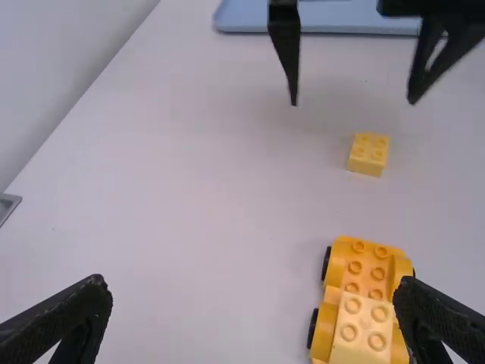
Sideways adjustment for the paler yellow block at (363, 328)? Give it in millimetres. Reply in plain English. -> Looks like 68 mm to the right.
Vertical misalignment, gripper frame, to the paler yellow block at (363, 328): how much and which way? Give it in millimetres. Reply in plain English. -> Nudge it 82 mm down.
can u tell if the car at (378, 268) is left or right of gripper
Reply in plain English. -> Easy: right.
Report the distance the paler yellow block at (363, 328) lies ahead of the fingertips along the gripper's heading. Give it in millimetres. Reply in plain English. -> Roughly 50 mm.
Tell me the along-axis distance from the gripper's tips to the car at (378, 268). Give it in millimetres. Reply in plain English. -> 92 mm along the approach axis.
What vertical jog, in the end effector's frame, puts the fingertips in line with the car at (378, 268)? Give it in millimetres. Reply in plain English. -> The gripper should go 73 mm down.
